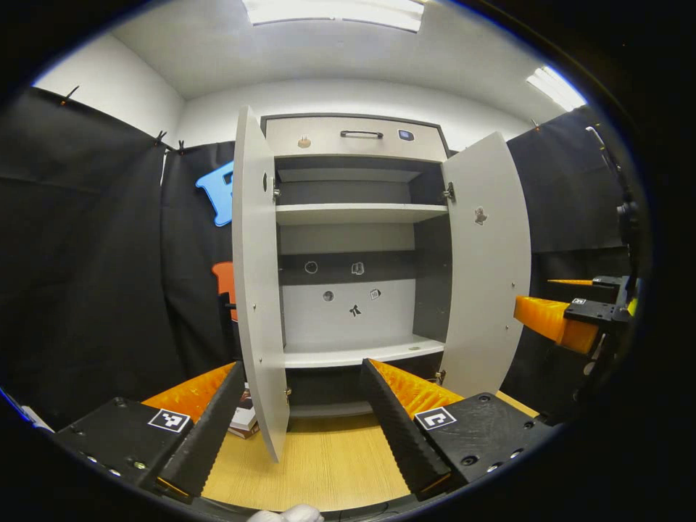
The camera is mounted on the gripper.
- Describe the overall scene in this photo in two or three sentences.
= A fisheye view shows a pale cabinet with both doors wide open, standing on a light wood surface with black curtains around it. Its shelves look mostly empty, and a few small stickers decorate it. Black and orange gripper fingers reach in from the lower part of the view, and another gripper shows at the right.
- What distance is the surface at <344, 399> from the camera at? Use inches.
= 24.6
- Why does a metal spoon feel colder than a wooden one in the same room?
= Metal conducts heat away from your hand faster than wood does.
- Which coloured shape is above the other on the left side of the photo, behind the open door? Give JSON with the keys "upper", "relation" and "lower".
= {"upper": "blue shape", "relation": "above", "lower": "orange-red shape"}
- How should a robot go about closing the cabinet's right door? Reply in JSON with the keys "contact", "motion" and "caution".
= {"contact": "the outer face of the door, near its free edge", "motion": "push gently so the door swings on its hinges toward the cabinet", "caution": "keep the gripper fingers out of the gap as the door closes"}
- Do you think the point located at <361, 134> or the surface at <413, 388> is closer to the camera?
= surface at <413, 388>
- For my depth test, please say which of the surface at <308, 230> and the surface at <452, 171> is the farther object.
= surface at <308, 230>
